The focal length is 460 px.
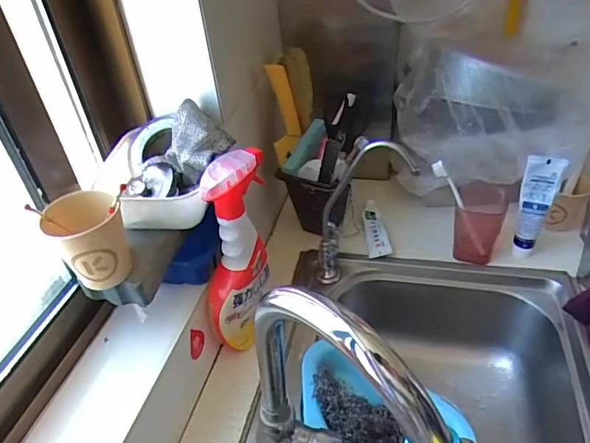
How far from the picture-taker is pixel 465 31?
856mm

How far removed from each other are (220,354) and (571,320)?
47.5 centimetres

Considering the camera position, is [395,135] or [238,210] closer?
[238,210]

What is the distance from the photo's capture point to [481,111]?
70.4cm

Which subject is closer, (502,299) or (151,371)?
(151,371)

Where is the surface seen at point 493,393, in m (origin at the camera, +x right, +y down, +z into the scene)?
(0.313, 0.271, 0.726)

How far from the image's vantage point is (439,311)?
0.731 meters

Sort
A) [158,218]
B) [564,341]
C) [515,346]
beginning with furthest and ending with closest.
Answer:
[515,346] > [564,341] > [158,218]

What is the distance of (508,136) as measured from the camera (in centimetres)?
73.1

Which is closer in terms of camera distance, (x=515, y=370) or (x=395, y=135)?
(x=515, y=370)

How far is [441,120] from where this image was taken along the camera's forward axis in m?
0.746

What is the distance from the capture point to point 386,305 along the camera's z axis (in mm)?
741

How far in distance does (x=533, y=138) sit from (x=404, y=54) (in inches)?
11.17

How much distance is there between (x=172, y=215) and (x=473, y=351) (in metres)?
0.526

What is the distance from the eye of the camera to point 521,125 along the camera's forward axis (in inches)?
28.36

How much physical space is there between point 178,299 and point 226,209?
0.163 meters

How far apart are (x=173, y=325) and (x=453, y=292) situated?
0.424 metres

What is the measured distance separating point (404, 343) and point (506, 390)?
0.169m

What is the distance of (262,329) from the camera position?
34.1 centimetres

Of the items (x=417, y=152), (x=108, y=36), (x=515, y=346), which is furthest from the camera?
(x=417, y=152)

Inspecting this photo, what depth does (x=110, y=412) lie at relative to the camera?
0.582 m

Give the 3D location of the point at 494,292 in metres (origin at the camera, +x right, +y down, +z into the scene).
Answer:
(0.303, 0.107, 0.701)

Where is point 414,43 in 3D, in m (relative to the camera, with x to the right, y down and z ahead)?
(0.211, -0.314, 0.813)
